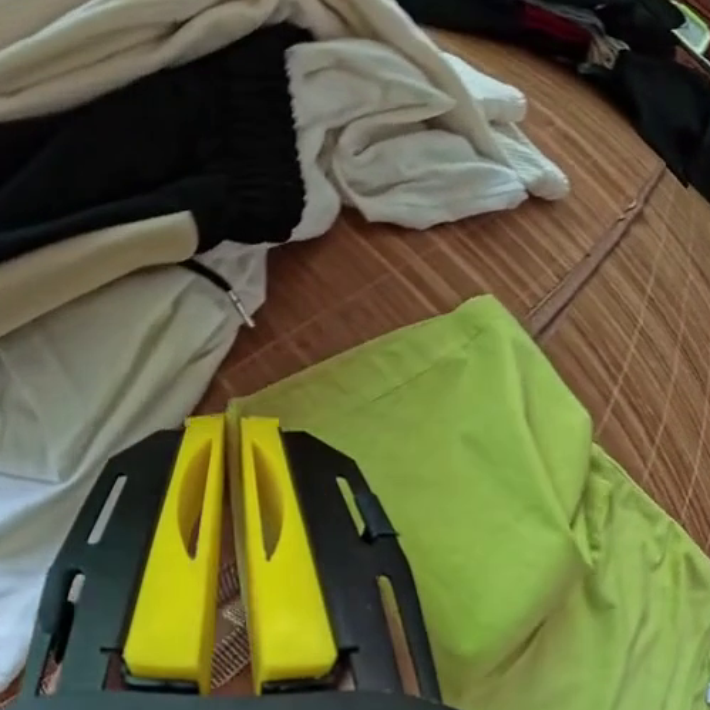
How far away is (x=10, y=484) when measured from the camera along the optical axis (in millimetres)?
135

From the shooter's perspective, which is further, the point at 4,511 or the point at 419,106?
the point at 419,106

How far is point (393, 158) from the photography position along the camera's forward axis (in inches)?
12.26

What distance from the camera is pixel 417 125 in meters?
0.328

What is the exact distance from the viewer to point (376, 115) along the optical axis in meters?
0.303

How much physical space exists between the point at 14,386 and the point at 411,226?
303 millimetres

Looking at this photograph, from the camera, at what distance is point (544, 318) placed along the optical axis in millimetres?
338

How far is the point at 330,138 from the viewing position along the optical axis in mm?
308

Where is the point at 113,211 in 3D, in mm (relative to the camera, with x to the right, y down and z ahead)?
(-94, -65, 140)

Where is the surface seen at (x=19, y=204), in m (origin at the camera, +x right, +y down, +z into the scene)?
(-0.133, -0.073, 0.122)

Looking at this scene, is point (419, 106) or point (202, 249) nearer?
point (202, 249)

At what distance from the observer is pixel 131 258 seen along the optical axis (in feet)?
0.492

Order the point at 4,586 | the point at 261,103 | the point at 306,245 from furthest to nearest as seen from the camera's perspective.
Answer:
the point at 306,245
the point at 261,103
the point at 4,586

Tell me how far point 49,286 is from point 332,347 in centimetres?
17.1

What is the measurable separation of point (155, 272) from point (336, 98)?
18.5cm

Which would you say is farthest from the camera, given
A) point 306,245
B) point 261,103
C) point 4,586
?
point 306,245

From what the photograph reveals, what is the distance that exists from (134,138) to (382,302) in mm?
188

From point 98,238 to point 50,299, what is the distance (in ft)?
0.111

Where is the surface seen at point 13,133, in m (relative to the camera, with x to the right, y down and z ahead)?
(-0.150, -0.121, 0.131)

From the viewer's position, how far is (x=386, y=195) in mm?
317

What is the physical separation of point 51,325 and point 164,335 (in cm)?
5.9

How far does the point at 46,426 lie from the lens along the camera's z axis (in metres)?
0.148

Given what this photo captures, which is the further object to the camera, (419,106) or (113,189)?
(419,106)
